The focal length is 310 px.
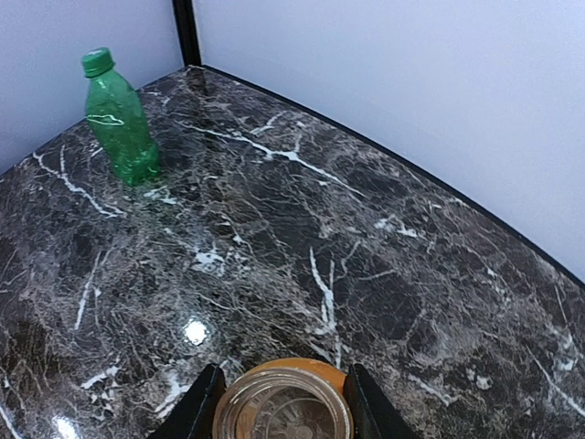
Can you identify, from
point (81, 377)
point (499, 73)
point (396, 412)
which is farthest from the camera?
point (499, 73)

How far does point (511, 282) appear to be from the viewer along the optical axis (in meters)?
0.251

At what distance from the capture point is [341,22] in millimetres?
332

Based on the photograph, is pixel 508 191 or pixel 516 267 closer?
pixel 516 267

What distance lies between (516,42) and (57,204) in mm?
540

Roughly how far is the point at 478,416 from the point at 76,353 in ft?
1.106

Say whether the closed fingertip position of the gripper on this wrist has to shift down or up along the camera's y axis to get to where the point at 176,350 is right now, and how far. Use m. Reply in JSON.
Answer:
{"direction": "down", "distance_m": 0.051}

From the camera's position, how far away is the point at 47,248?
0.929 feet

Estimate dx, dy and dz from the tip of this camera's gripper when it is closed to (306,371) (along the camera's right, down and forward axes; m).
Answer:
(0.007, 0.001, 0.006)

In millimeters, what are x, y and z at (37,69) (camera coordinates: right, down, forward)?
(-416, -256, 372)

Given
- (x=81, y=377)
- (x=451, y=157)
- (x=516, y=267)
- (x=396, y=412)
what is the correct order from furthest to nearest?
(x=451, y=157) > (x=516, y=267) > (x=81, y=377) > (x=396, y=412)

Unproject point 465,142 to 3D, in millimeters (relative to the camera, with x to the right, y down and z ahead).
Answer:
(207, -89, 309)

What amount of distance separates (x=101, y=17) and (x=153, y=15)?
0.345ft

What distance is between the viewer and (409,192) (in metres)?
0.327

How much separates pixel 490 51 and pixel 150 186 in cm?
39.3

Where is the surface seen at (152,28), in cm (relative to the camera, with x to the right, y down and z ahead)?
(-25.7, -37.4, 49.6)

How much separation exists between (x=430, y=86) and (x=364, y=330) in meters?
0.267

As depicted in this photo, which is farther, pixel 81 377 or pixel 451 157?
pixel 451 157

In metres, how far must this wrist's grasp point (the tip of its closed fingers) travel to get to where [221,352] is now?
0.147

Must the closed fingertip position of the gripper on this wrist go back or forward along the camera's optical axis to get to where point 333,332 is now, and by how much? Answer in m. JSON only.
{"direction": "forward", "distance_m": 0.140}

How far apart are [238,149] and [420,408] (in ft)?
1.091

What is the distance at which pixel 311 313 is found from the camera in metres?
0.244

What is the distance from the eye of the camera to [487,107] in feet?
0.871

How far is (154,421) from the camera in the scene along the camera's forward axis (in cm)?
18.6

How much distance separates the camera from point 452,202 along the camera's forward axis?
31.6 centimetres

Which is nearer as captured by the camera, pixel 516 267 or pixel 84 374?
pixel 84 374

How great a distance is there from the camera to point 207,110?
43.6 centimetres
